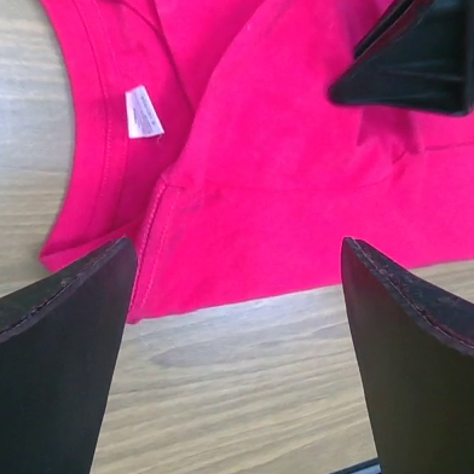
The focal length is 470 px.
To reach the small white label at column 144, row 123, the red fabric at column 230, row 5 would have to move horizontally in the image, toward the left.
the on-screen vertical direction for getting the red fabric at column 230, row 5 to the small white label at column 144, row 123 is down
